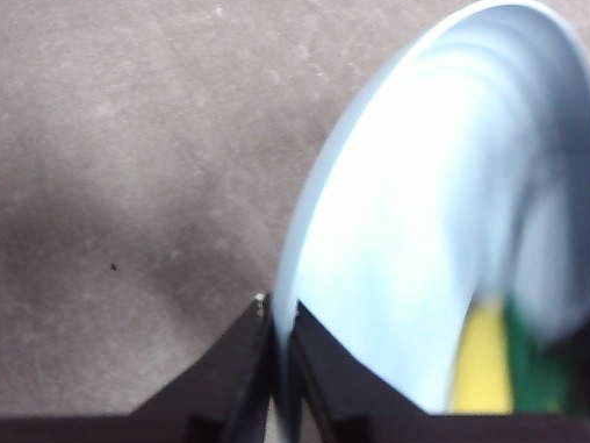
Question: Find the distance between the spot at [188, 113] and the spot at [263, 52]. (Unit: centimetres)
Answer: Just about 8.9 cm.

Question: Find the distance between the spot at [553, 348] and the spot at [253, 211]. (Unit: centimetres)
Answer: Just about 19.5 cm.

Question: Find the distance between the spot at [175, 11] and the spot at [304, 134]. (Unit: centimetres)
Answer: Just about 13.7 cm.

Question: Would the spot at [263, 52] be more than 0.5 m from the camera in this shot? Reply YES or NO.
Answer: NO

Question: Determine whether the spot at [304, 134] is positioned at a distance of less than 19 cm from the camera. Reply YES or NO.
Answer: NO

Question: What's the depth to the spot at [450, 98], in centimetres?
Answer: Maybe 17.3 cm.

